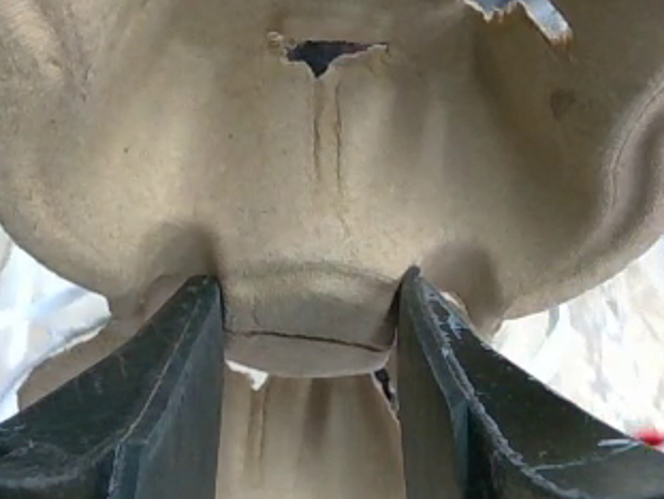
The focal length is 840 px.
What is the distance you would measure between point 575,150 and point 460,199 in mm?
24

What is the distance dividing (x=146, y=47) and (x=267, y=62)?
2.3 cm

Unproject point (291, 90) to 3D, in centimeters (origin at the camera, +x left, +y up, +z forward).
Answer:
(0.7, 2.7, 14.2)

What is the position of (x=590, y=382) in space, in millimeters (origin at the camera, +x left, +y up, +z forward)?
(-243, -125, 801)

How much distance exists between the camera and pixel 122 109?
0.126 meters

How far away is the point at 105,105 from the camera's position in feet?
0.392

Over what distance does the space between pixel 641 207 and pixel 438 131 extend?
0.037 meters

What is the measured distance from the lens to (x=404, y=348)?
0.438 feet

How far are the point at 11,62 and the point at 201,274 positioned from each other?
0.175ft

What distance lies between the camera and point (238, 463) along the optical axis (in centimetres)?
16.4

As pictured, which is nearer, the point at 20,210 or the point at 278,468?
the point at 20,210

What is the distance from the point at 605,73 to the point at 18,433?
8.8 cm

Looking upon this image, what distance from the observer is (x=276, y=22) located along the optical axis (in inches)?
5.47

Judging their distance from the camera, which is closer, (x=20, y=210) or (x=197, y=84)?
(x=20, y=210)

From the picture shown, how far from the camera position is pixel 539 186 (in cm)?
13.6

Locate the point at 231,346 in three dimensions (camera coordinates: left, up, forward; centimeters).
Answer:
(1.8, -1.7, 14.8)

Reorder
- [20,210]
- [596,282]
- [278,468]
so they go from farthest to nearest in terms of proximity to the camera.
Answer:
[278,468]
[596,282]
[20,210]

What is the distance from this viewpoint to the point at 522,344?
30.44 inches

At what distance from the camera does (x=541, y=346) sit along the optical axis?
0.785 meters

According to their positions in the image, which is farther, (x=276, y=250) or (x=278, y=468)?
(x=278, y=468)

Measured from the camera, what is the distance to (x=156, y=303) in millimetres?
139

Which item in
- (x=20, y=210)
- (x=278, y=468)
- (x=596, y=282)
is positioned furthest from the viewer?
(x=278, y=468)

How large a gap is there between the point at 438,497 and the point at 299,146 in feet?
0.210
